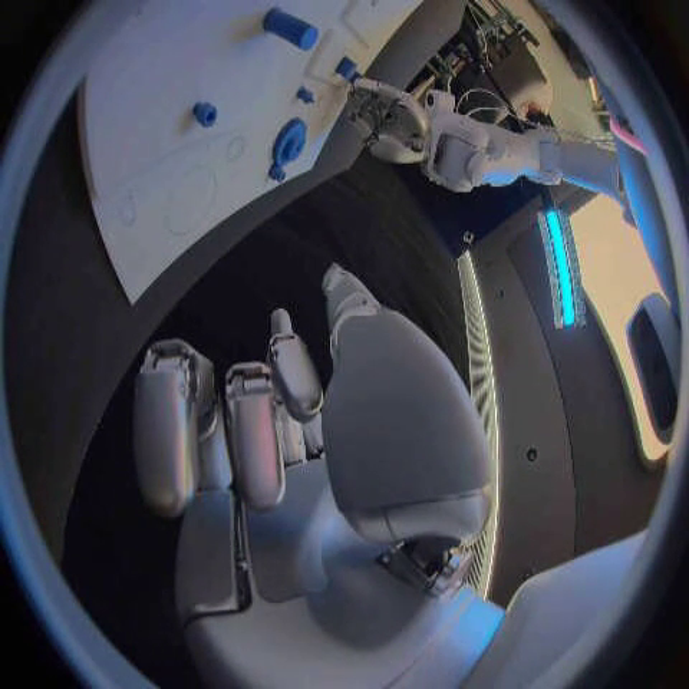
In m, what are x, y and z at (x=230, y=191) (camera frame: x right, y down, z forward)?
(-0.131, -0.149, 0.185)

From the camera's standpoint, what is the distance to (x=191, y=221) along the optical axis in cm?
15.4

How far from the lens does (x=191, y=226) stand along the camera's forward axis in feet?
0.520

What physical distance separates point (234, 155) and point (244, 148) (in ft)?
0.046

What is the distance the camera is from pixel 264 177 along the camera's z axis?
229 millimetres

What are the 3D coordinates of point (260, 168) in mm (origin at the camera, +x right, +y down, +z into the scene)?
(-104, -189, 206)

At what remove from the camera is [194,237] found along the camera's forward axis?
17.4 centimetres

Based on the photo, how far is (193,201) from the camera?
0.138m

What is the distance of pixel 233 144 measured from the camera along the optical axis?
0.437 feet

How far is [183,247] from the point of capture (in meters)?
0.163

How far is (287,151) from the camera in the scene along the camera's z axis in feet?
0.685

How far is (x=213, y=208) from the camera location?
176 millimetres

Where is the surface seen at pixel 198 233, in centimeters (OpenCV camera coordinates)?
(-16.4, -10.5, 17.8)
